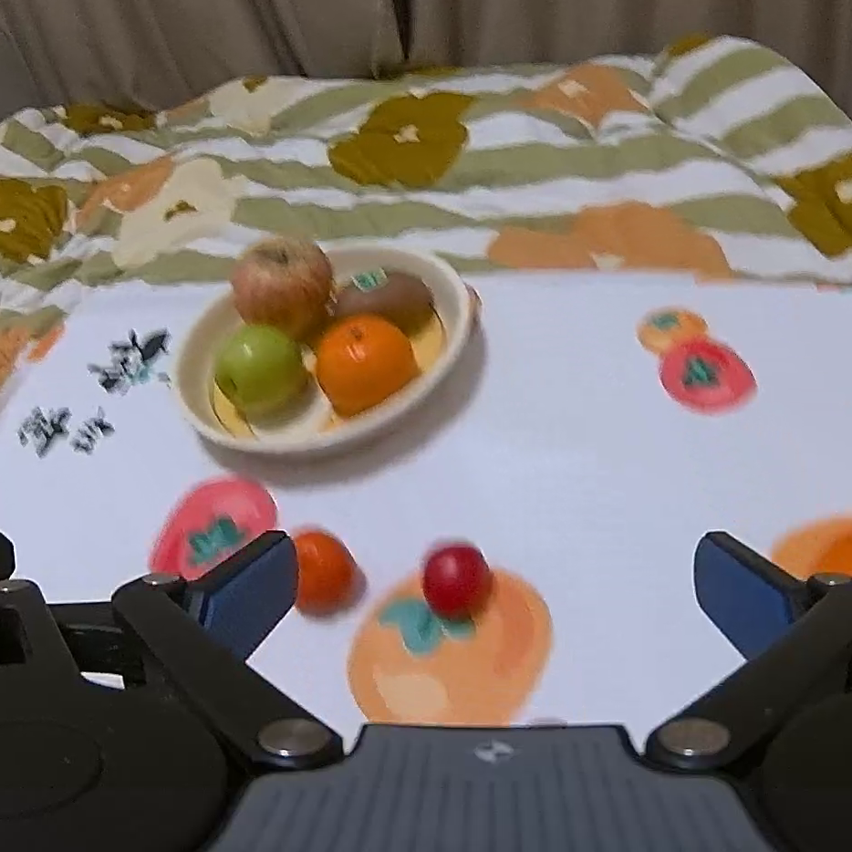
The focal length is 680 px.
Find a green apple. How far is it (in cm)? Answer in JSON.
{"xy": [259, 363], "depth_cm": 38.2}
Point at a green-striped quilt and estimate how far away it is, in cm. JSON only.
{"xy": [700, 157], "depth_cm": 87.4}
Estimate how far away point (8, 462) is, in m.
0.414
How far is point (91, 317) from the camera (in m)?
0.534
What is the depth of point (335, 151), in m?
1.084
